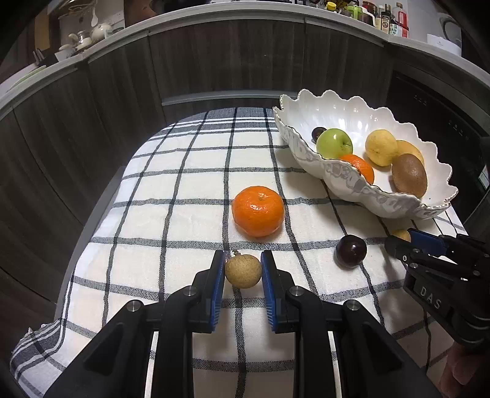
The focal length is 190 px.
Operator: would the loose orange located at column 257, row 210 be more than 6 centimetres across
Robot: No
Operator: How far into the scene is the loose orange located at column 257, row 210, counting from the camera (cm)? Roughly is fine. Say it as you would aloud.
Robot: Fifteen centimetres
